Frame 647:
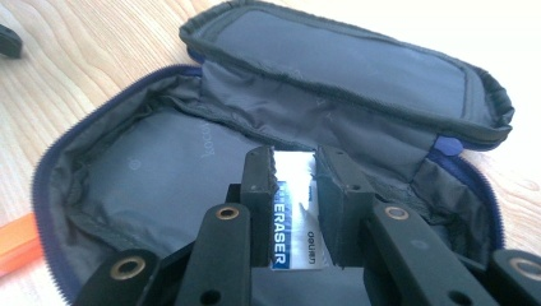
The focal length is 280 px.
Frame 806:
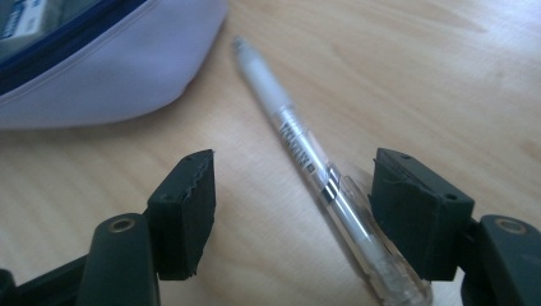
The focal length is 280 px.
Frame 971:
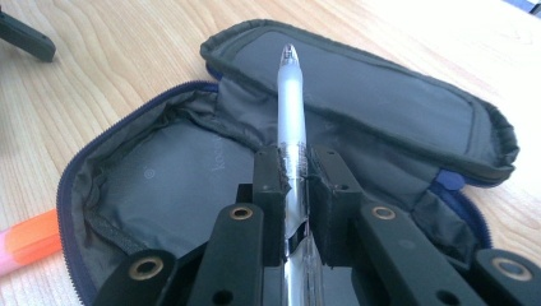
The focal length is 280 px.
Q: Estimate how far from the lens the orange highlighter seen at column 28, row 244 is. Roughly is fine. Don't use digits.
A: one hundred fifty-three millimetres
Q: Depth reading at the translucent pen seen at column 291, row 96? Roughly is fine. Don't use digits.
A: one hundred seventeen millimetres
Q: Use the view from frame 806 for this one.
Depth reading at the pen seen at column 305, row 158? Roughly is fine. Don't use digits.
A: one hundred eleven millimetres
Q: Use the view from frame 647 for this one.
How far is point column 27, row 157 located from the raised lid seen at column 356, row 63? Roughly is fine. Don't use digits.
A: two hundred twenty-nine millimetres
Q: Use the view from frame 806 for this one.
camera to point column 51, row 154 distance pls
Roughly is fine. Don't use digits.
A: one hundred twenty-six millimetres
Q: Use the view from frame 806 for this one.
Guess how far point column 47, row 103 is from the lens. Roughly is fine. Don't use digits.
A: ninety-six millimetres
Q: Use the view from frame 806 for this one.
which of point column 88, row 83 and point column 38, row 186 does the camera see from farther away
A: point column 38, row 186
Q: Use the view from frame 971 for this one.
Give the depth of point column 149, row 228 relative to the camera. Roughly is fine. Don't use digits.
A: one hundred fifty-seven millimetres
